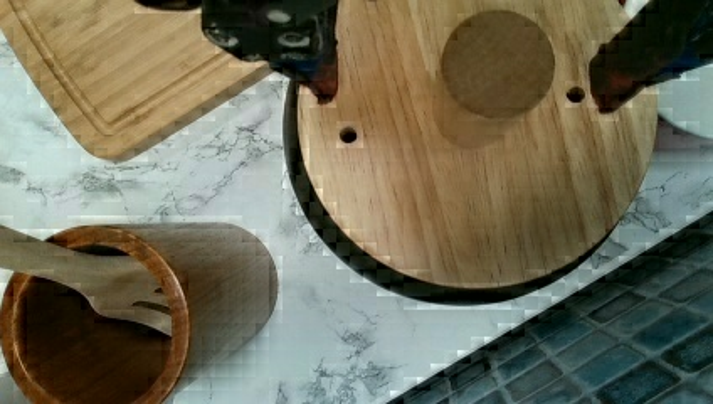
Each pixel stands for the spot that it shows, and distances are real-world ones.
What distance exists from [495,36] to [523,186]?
7.7cm

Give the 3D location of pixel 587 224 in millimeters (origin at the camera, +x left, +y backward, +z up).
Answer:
(-85, -199, -11)

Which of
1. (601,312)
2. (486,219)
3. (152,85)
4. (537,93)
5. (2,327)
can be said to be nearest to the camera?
(537,93)

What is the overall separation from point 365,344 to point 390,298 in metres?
0.037

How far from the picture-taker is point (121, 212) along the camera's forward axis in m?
0.385

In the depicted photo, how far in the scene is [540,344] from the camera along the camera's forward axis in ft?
1.092

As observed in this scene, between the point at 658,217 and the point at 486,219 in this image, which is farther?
the point at 658,217

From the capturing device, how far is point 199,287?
24.4 cm

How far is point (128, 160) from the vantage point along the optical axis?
0.386m

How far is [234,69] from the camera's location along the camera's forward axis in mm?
361

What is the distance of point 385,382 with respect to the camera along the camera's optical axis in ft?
1.192

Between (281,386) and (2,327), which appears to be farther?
(281,386)

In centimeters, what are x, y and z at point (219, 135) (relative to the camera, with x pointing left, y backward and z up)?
(10.6, -38.0, 4.5)

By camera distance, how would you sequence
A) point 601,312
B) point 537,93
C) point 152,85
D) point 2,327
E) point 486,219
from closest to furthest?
point 537,93, point 486,219, point 2,327, point 601,312, point 152,85

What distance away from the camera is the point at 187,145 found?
1.252 ft

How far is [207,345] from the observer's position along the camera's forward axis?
0.250 metres

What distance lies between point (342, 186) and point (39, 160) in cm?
30.3

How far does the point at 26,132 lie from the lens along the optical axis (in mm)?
395

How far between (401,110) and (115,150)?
251 mm

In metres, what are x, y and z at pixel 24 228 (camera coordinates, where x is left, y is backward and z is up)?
(0.257, -0.393, -0.024)

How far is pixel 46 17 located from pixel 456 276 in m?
0.359

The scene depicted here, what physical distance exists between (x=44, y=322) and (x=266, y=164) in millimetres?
172

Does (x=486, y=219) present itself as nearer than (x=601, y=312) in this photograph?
Yes
